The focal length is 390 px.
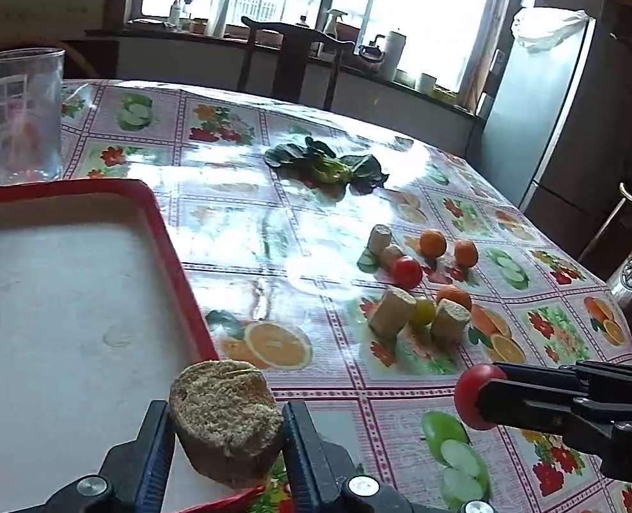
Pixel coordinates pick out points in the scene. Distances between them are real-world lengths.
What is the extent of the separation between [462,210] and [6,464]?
0.65 metres

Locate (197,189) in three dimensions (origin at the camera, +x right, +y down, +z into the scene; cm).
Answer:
(-12.8, -7.6, 41.7)

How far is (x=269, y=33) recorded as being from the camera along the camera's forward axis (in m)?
1.48

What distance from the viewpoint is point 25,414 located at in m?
0.15

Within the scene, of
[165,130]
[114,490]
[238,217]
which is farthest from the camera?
[165,130]

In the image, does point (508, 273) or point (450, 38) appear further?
point (450, 38)

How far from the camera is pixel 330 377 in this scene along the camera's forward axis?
25.7 cm

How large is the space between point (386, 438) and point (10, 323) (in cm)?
25.7

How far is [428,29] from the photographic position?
1.73 metres

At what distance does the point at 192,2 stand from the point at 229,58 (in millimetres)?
345

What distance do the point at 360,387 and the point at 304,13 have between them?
6.063ft

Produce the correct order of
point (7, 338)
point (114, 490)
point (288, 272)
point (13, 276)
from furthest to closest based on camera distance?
point (288, 272)
point (13, 276)
point (7, 338)
point (114, 490)

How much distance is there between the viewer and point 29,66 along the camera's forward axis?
0.25 m

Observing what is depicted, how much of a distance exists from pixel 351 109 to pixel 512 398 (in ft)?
5.81

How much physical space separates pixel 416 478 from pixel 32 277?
11.78 inches

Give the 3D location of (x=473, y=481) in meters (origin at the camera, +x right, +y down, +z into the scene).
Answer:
(0.116, 0.144, 0.222)

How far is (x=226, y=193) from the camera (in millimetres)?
428

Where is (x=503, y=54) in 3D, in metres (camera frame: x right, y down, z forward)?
(1.030, -1.060, 1.699)

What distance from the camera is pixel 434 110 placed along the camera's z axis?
1840 mm

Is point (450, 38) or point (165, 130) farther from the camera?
point (450, 38)

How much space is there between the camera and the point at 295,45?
4.821 feet

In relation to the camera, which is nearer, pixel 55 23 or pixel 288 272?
pixel 288 272

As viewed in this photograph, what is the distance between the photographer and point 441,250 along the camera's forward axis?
0.46 metres
